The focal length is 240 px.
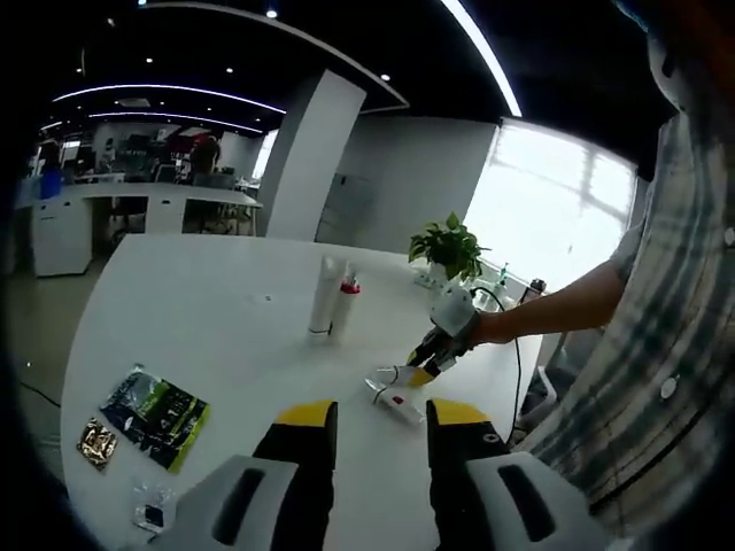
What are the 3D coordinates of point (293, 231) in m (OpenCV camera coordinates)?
(-1.060, -0.745, 2.833)

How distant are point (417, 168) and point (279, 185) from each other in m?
1.71

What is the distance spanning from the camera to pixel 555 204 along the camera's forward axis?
1.88m

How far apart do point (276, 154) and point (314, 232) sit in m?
1.16

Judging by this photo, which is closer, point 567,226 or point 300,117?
point 567,226

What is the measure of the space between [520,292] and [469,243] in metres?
1.41

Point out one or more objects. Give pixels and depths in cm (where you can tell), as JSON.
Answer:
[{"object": "red cap", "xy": [350, 288], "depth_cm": 45.6}, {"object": "potted plant", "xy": [448, 247], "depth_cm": 108.5}, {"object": "plain white bottle", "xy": [322, 301], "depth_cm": 42.7}, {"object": "round white table", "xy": [208, 299], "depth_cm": 45.1}, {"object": "small gold packet", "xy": [97, 441]}]

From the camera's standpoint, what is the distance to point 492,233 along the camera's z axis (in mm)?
2351

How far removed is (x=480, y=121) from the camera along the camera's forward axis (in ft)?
7.34

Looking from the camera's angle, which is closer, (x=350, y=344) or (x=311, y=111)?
(x=350, y=344)

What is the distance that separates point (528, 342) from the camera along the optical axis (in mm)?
915

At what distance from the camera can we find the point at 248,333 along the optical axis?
411 millimetres

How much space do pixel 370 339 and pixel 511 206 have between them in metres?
2.40

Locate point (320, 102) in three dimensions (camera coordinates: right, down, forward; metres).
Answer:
(-0.656, -2.148, 2.096)

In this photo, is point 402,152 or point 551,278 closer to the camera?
point 551,278

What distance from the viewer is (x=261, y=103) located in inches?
127.02

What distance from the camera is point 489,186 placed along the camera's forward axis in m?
2.31

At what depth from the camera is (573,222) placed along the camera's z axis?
1.78 m
